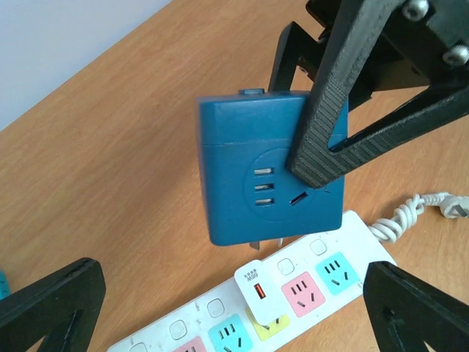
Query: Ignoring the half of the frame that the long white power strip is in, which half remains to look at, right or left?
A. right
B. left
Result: B
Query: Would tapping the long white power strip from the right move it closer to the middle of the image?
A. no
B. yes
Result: B
